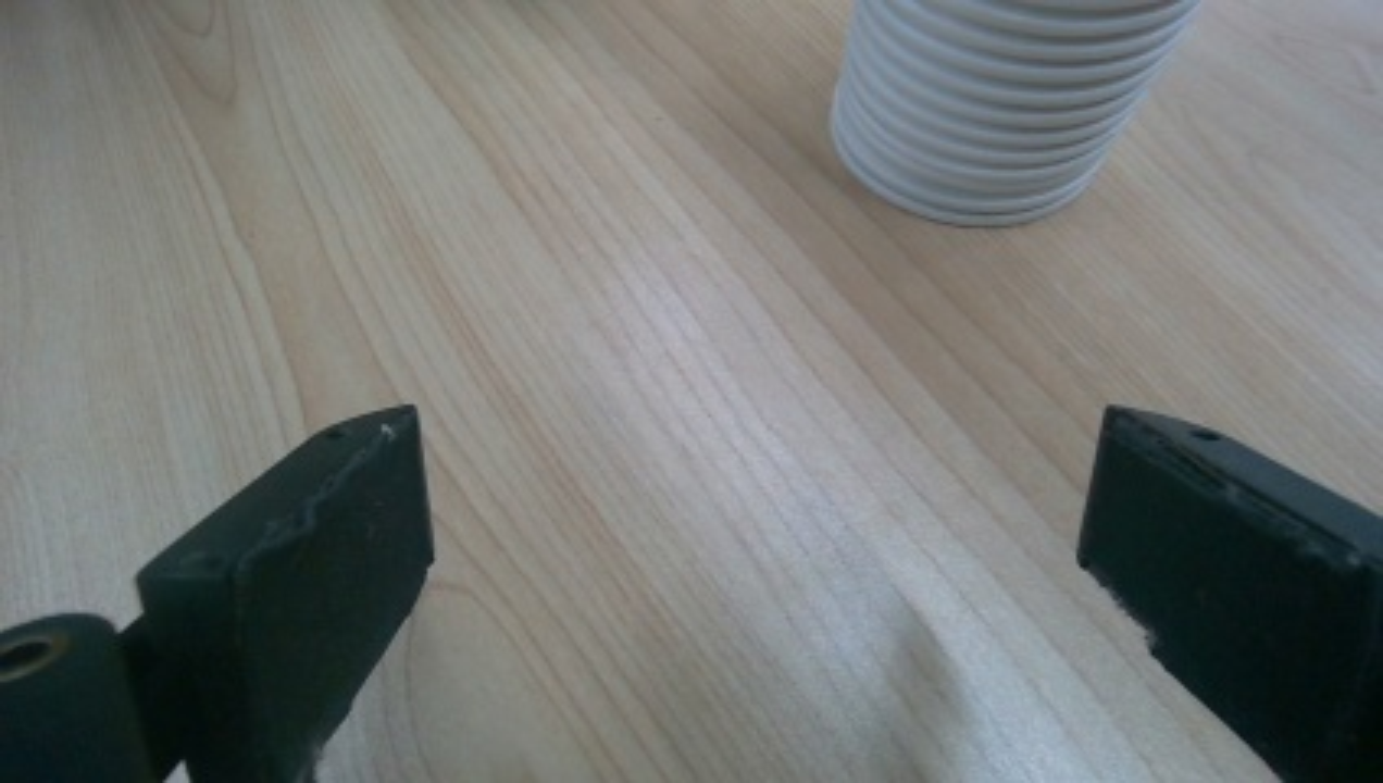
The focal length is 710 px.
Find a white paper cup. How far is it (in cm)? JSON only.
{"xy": [993, 89], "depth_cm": 14.7}
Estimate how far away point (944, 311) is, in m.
0.168
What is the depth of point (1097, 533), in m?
0.088
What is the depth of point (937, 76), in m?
0.150
